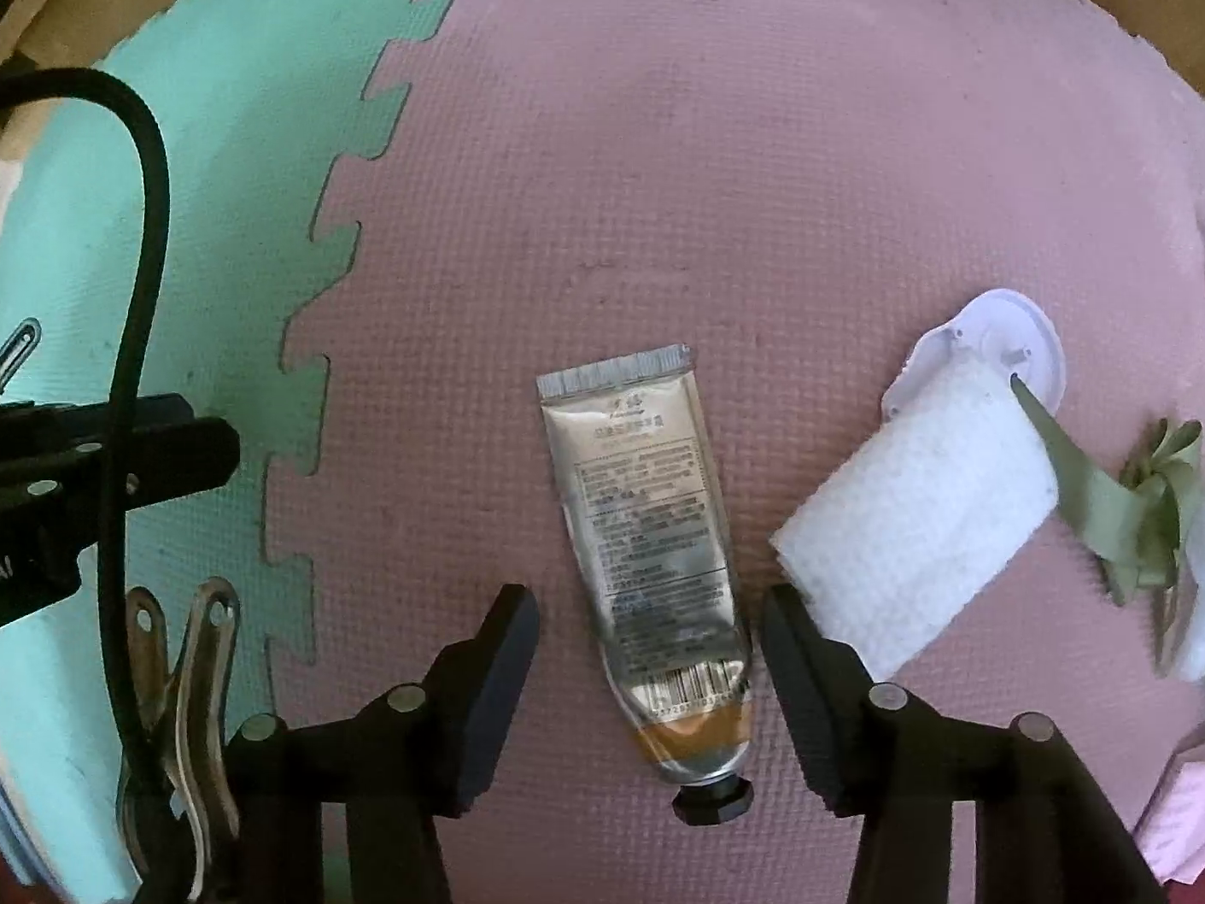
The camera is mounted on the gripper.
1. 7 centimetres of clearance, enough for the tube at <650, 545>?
Yes
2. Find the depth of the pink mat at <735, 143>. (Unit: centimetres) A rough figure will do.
The depth is 12 centimetres.
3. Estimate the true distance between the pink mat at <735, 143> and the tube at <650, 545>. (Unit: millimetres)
approx 103 millimetres
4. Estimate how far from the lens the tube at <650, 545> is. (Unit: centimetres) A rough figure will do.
11 centimetres, roughly.
